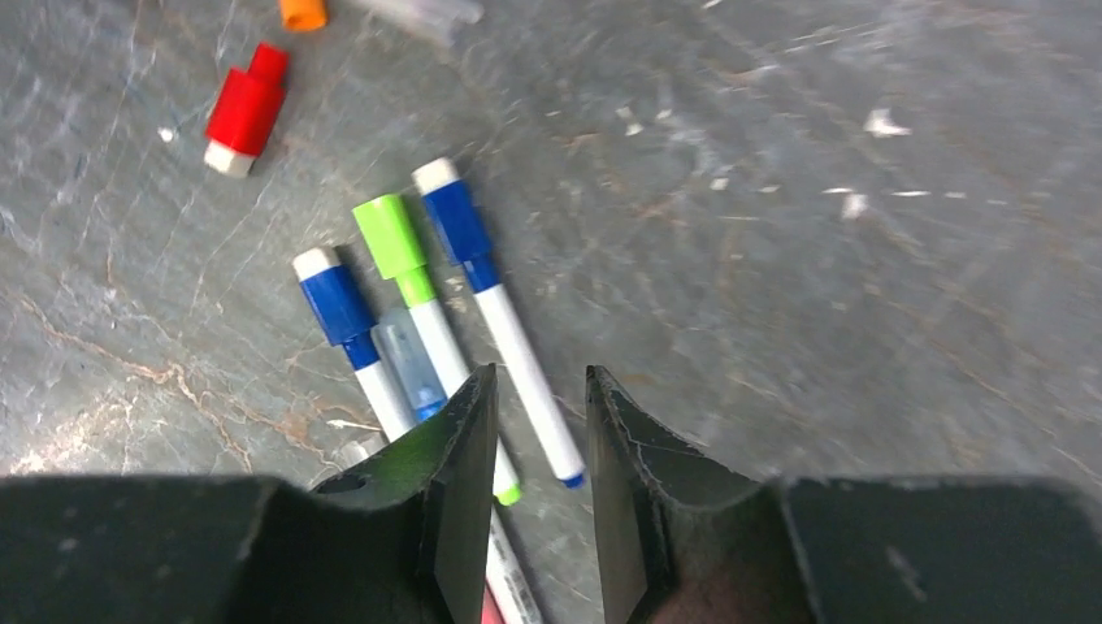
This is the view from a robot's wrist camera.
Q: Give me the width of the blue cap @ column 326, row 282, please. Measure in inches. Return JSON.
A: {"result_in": 0.6}
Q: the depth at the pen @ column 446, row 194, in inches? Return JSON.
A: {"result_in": 6.6}
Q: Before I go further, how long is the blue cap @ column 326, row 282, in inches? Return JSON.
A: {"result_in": 1.6}
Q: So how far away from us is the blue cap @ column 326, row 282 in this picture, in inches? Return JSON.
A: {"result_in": 6.9}
